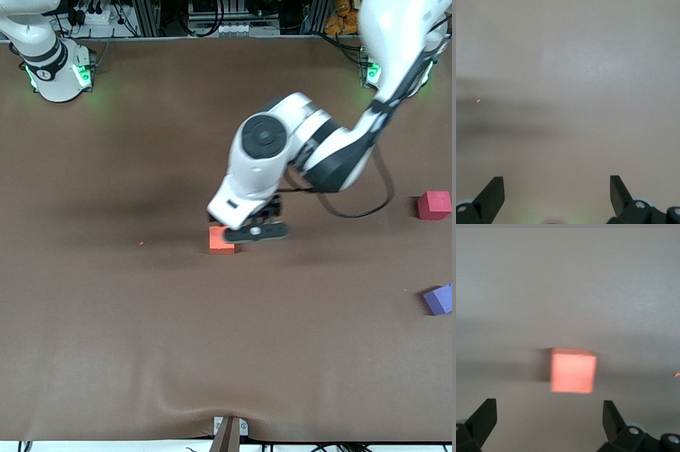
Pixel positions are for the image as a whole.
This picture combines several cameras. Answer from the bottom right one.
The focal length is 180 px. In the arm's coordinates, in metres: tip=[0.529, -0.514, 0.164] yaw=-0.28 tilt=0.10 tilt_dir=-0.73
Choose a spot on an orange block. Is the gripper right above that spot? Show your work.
Orange block: pixel (573, 371)
Spot straight below the gripper: (547, 365)
Error right in the image ≈ 0.037 m
Error up in the image ≈ 0.005 m (measured in the arm's xy plane; from this camera angle, the point appears below the landing spot)
Image right, in the arm's axes = (cos(yaw), sin(yaw)) = (cos(-0.28), sin(-0.28)) = (0.961, -0.276)
Image up, in the arm's axes = (-sin(yaw), cos(yaw)) = (0.276, 0.961)
Move = error right × image right + error up × image up = 0.037 × (0.961, -0.276) + 0.005 × (0.276, 0.961) = (0.037, -0.005) m
Target = tip + move = (0.529, -0.514) + (0.037, -0.005) = (0.566, -0.519) m
Distance to move = √(0.037² + (-0.005)²) = 0.037 m
Lined up (within 0.02 m)? 0.037 ≥ 0.02, so no
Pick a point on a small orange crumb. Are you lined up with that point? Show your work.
Small orange crumb: pixel (676, 375)
Spot straight below the gripper: (547, 365)
Error right in the image ≈ 0.245 m
Error up in the image ≈ -0.027 m
Image right, in the arm's axes = (cos(yaw), sin(yaw)) = (cos(-0.28), sin(-0.28)) = (0.961, -0.276)
Image up, in the arm's axes = (-sin(yaw), cos(yaw)) = (0.276, 0.961)
Move = error right × image right + error up × image up = 0.245 × (0.961, -0.276) + (-0.027) × (0.276, 0.961) = (0.228, -0.094) m
Target = tip + move = (0.529, -0.514) + (0.228, -0.094) = (0.757, -0.608) m
Distance to move = √(0.228² + (-0.094)²) = 0.247 m
Lined up (within 0.02 m)? 0.247 ≥ 0.02, so no
